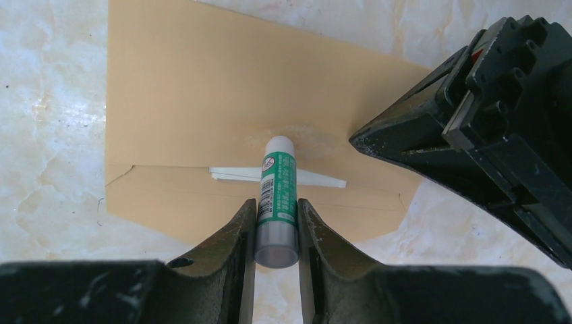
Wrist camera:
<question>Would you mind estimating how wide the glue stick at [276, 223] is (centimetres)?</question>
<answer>Looks like 2 centimetres.</answer>
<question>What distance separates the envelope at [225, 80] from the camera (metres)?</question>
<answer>The depth is 0.16 metres.</answer>
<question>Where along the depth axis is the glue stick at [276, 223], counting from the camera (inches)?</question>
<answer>It's 5 inches away.</answer>
